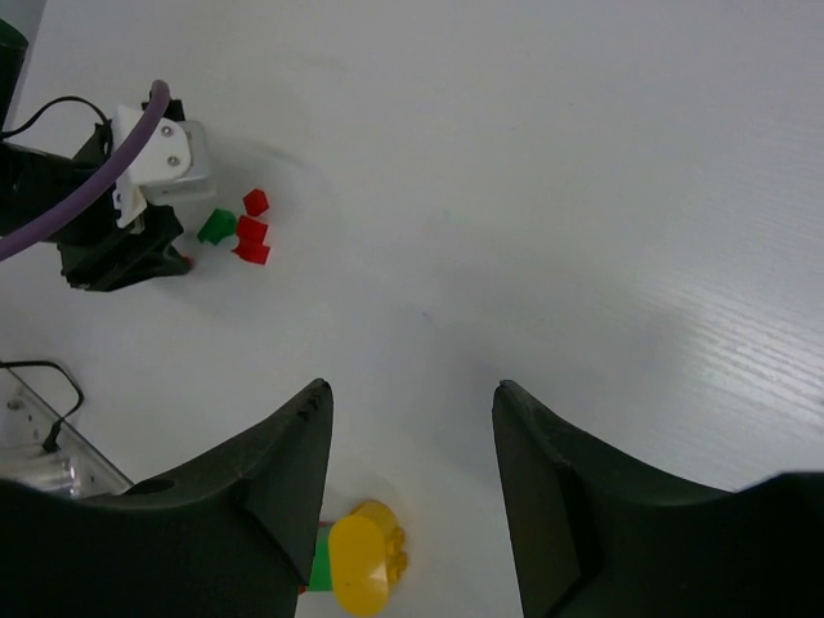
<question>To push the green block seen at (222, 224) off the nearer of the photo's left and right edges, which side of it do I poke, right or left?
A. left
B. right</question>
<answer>B.</answer>
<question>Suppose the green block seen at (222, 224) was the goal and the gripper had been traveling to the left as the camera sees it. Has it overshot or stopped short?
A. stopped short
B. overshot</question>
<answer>A.</answer>
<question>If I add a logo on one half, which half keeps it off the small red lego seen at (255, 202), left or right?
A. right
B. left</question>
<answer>A.</answer>
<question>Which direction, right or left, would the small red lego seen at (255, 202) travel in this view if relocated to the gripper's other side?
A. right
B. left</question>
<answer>A.</answer>
